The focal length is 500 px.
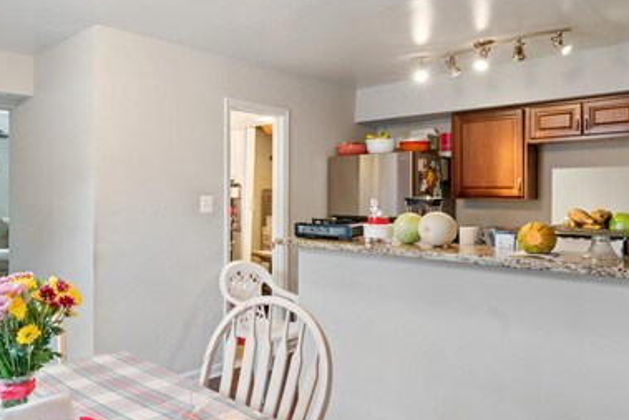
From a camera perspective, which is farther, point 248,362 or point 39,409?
point 248,362

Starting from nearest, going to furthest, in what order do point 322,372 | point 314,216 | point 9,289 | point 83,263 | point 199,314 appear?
point 9,289, point 322,372, point 83,263, point 199,314, point 314,216

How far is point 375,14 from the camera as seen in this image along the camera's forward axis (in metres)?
2.85

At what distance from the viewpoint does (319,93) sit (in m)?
4.40

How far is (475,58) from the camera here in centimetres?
382

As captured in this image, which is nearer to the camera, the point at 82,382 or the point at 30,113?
the point at 82,382

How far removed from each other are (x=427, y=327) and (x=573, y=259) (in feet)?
2.10

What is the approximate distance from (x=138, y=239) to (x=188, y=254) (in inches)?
16.3

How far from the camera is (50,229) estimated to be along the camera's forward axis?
3.24 metres

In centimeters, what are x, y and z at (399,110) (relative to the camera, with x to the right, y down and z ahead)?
(71, -88, 455)

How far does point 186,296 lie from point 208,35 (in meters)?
1.75

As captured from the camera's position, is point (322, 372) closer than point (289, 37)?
Yes

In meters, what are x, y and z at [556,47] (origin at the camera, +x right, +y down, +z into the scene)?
(1.48, -1.02, 3.35)

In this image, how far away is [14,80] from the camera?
333cm

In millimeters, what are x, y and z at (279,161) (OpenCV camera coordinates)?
(-308, -399, 4135)

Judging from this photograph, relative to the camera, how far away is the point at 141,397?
4.66 feet

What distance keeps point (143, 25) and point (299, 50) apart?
1.10 meters

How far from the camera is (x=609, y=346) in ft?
6.22

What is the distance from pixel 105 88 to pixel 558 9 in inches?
102

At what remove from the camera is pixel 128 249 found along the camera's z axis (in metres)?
3.06

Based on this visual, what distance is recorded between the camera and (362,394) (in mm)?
2508

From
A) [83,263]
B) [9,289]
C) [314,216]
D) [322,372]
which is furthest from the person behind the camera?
[314,216]

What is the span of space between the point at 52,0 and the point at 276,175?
2.15m
